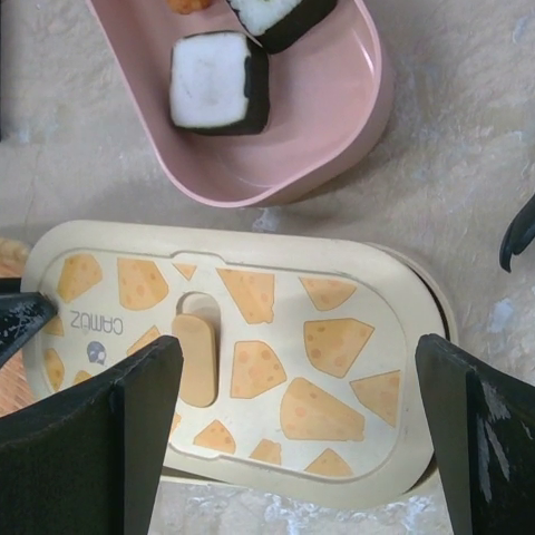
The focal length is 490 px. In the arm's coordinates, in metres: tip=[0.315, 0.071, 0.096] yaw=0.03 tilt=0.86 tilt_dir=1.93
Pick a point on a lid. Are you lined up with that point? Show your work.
Lid: at (298, 317)
Going straight down, the gripper lands at: (331, 344)
Offset right in the image ≈ -0.013 m
Offset up in the image ≈ 0.009 m
Image right, in the arm's axes = (cos(yaw), sin(yaw)) = (cos(0.03), sin(0.03)) = (1.000, 0.030)
Image up, in the arm's axes = (-sin(yaw), cos(yaw)) = (-0.030, 1.000)
Move = offset right × image right + offset up × image up = -0.013 × (1.000, 0.030) + 0.009 × (-0.030, 1.000) = (-0.013, 0.009) m
Target = tip + move = (0.315, 0.071) + (-0.013, 0.009) = (0.302, 0.080) m
Length of the move = √((-0.013)² + 0.009²) = 0.016 m
Lined up (within 0.02 m)? 0.016 < 0.02, so yes
